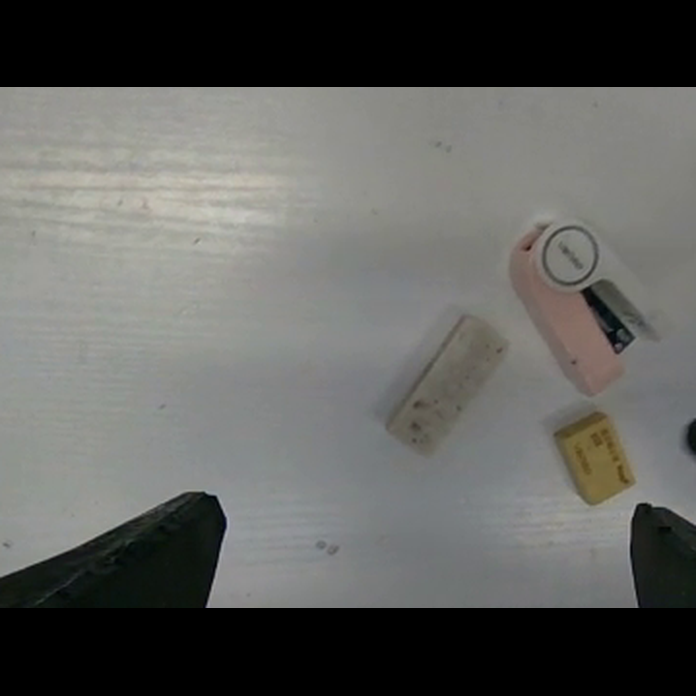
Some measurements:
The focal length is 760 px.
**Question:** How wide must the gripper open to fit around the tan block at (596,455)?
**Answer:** 24 millimetres

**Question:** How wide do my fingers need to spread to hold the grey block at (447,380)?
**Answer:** 22 millimetres

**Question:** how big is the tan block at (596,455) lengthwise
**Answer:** 36 millimetres

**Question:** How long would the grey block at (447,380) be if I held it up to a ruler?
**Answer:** 56 millimetres

